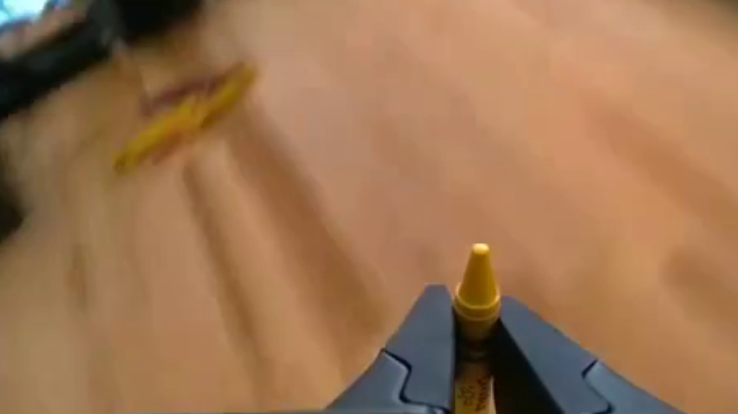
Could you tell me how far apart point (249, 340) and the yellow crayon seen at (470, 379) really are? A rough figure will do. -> Best guess: 26 centimetres.
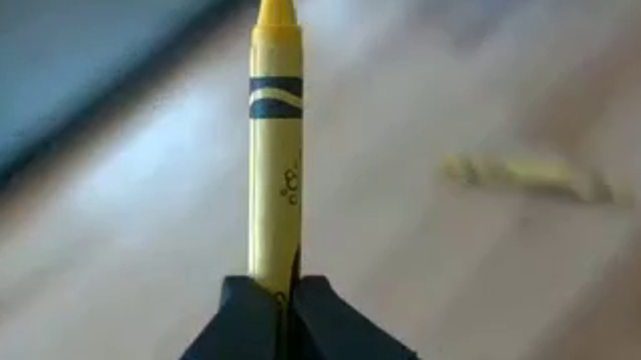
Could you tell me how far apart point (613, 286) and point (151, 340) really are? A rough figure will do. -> Best guess: 22 centimetres.
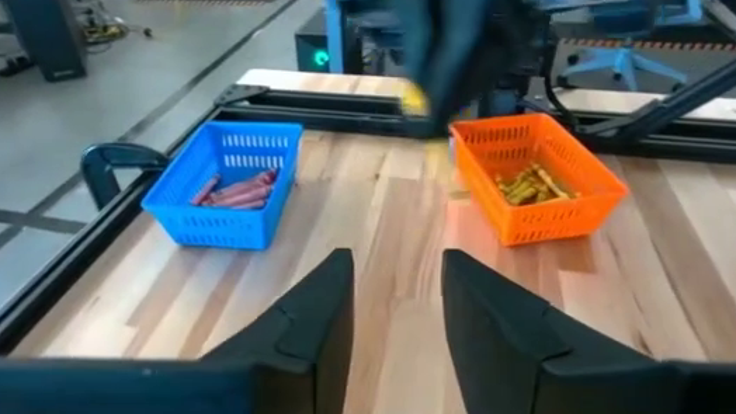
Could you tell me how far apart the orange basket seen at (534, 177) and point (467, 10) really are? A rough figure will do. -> Best guess: 30 centimetres.
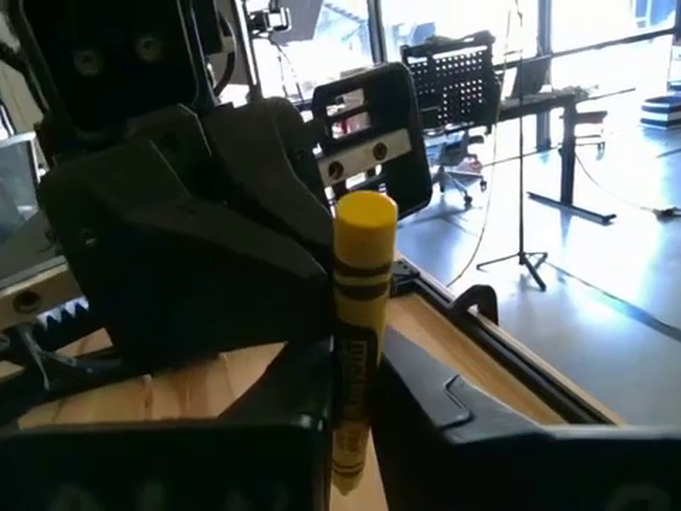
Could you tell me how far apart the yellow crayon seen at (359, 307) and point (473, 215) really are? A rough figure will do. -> Best guess: 344 centimetres.
